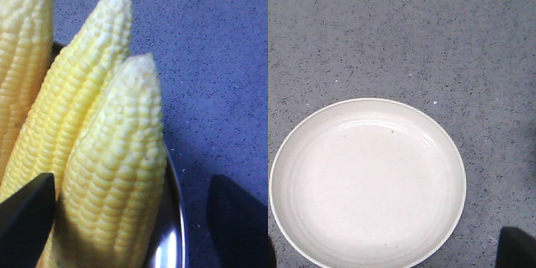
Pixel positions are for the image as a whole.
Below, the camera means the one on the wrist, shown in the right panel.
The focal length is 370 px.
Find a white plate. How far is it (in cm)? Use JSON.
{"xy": [368, 187], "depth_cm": 38.3}
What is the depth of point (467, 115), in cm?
43.9
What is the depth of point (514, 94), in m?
0.46
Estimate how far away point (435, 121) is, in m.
0.43
